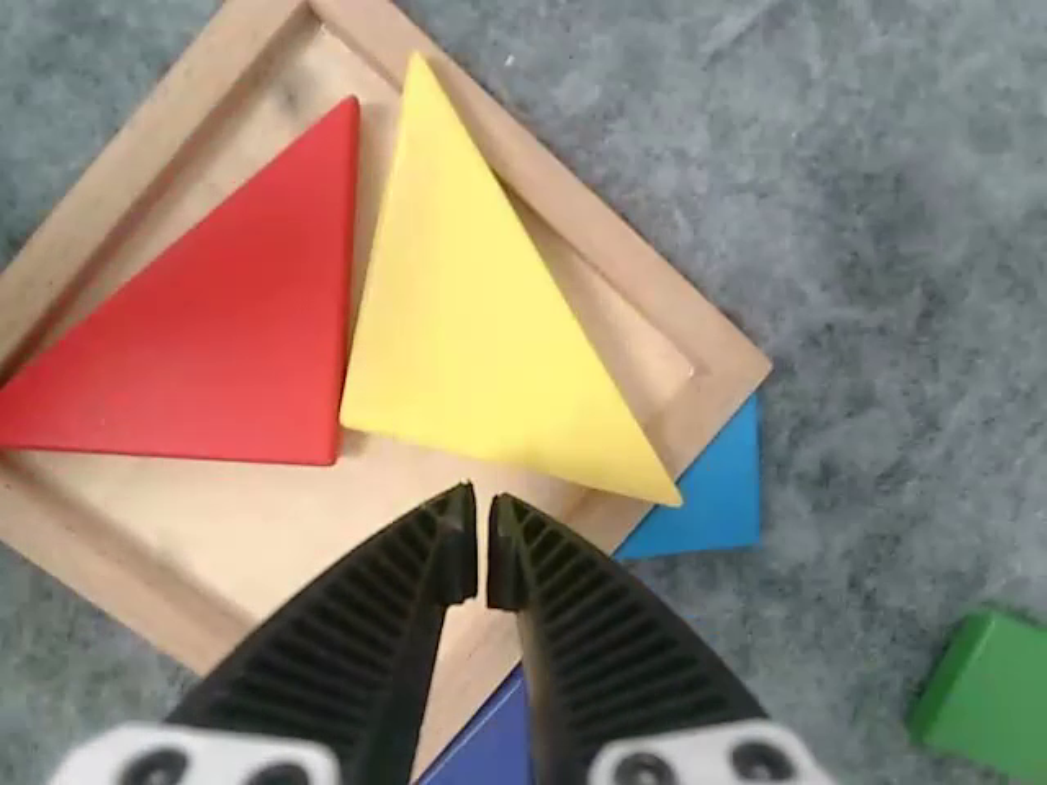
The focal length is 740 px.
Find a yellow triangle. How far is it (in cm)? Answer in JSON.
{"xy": [467, 327], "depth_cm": 14.3}
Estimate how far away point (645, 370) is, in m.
0.151
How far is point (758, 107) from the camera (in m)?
0.153
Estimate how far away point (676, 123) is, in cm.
15.2
